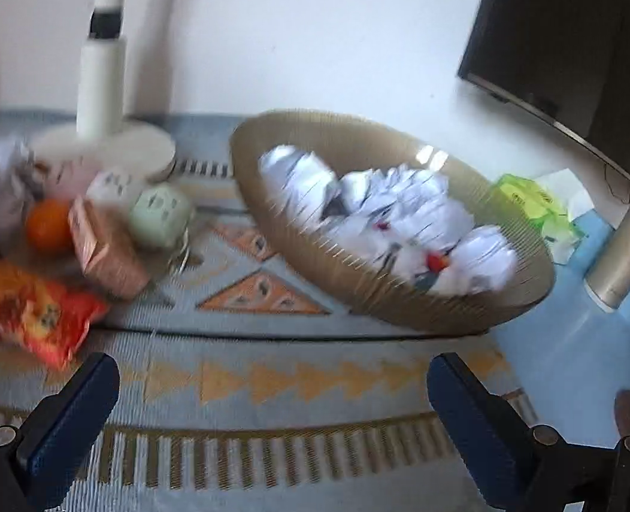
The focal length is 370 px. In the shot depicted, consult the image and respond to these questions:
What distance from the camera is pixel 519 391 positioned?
0.753ft

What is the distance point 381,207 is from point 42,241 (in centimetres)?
25.4

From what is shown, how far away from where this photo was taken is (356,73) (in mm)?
406

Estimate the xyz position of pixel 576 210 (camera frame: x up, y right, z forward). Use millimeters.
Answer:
(58, 360, 408)

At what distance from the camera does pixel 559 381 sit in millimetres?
252

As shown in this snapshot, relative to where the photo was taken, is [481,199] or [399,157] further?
[399,157]

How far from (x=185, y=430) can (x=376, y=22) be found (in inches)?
17.22

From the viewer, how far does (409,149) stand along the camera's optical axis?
0.374 m

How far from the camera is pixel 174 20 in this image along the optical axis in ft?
1.038

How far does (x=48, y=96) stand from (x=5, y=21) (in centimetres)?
12.0

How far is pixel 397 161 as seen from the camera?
0.377 metres

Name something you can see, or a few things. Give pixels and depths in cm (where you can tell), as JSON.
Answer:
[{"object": "monitor", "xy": [608, 5]}, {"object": "red snack bag", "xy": [27, 311], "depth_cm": 13.8}, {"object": "pink box", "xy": [102, 254], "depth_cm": 16.7}, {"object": "white desk lamp", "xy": [102, 65], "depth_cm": 26.0}, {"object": "green plush", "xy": [160, 218], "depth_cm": 22.1}, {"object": "woven brown bowl", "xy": [363, 287], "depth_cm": 17.7}]

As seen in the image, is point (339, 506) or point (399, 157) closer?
point (339, 506)

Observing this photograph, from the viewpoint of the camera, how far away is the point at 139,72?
13.48 inches

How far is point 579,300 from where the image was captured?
0.377 metres

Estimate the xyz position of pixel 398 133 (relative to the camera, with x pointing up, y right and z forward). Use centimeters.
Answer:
(12.9, 9.2, 37.3)

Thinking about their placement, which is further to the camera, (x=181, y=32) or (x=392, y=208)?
(x=181, y=32)

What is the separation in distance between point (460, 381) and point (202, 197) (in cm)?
26.4
